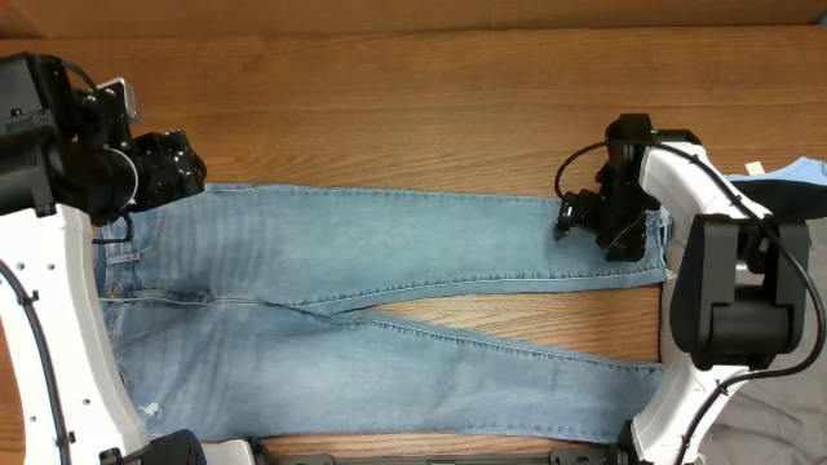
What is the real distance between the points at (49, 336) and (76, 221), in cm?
8.2
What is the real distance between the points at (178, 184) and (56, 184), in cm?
17.2
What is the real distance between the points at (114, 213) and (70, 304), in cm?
20.9
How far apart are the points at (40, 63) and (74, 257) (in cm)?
17.5
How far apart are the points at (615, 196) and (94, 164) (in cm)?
60.9
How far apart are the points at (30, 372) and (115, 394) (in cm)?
5.4
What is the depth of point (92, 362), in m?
0.394
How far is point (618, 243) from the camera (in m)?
0.843
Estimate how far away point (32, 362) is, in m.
0.379
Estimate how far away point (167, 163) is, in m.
0.566
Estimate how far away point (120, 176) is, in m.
0.526
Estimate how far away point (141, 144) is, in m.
0.567
